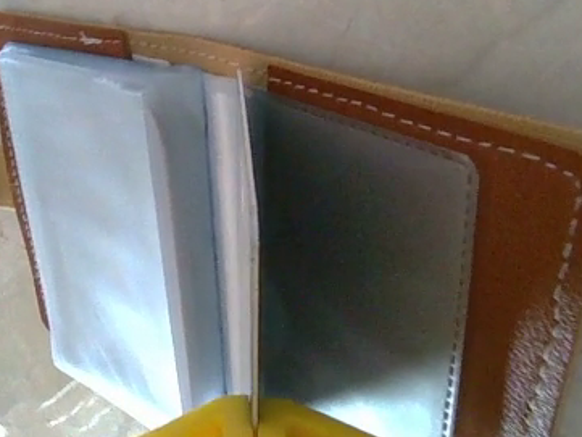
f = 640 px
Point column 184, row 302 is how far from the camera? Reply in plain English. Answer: The distance from the camera to point column 184, row 302 is 137 mm.
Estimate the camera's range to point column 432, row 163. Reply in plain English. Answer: Point column 432, row 163 sits 100 mm from the camera.
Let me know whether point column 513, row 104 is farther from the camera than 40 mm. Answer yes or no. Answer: yes
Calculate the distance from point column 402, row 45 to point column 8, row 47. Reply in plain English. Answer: The estimated distance from point column 8, row 47 to point column 402, row 45 is 103 mm.
